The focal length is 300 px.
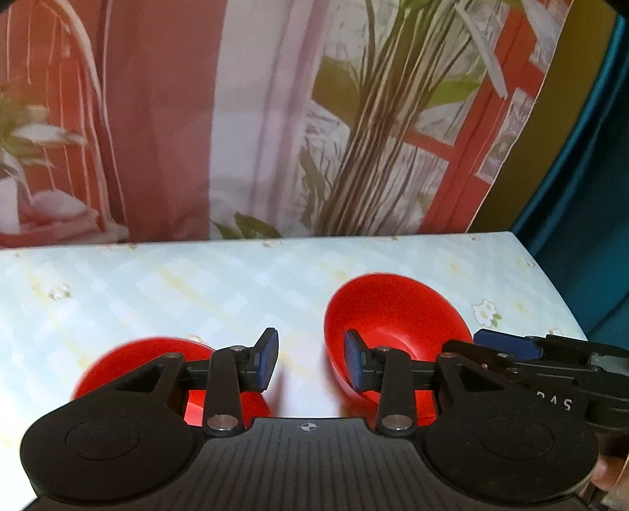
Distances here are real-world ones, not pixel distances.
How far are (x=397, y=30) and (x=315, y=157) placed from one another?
0.510 feet

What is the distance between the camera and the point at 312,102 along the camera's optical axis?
9.75 inches

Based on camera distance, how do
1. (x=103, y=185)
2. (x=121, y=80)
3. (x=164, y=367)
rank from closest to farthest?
(x=164, y=367)
(x=121, y=80)
(x=103, y=185)

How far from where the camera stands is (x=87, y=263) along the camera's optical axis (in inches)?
8.47

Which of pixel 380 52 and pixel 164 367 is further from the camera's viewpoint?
pixel 380 52

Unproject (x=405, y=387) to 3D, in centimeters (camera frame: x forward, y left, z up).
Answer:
(7.4, -2.5, -3.6)

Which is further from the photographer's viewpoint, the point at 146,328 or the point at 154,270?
the point at 154,270

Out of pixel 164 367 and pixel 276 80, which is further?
pixel 276 80

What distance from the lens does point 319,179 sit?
312mm

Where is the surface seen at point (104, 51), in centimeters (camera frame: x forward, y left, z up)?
(15.7, 17.6, 17.6)

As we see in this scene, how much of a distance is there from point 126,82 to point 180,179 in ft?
0.393

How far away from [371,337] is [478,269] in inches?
7.96

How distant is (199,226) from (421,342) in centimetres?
26.5

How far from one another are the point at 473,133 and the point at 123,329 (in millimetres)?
399

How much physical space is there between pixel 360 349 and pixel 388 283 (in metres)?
0.106

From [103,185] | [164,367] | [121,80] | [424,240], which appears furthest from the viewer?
[424,240]

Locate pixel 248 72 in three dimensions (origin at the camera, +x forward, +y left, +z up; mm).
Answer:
(216, 55, 157)

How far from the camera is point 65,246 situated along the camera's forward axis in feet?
0.730

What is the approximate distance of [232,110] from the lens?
0.783 feet

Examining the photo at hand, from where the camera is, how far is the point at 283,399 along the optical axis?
17.8 centimetres

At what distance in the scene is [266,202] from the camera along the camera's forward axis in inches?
12.70

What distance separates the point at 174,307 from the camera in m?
0.209

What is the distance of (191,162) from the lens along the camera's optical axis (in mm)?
268
